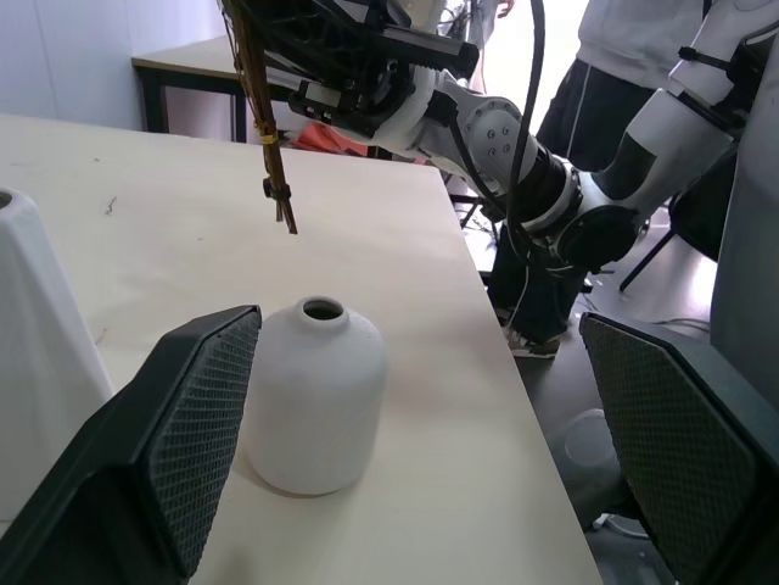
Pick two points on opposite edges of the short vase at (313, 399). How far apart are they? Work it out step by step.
Actual size: about 9.7 cm
Edges: (295, 494), (334, 299)
Apparent size = sqrt((334 - 295)^2 + (494 - 299)^2) = 199 px
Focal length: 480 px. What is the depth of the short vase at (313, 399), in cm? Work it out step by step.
Distance from the camera = focal length * actual size / apparent size = 480 * 9.7 / 199 = 23.4 cm
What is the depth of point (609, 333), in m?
0.094
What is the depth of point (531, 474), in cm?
26.8
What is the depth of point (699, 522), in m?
0.066
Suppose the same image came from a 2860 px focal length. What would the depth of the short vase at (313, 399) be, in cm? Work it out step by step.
Distance from the camera = focal length * actual size / apparent size = 2860 * 9.7 / 199 = 139.4 cm
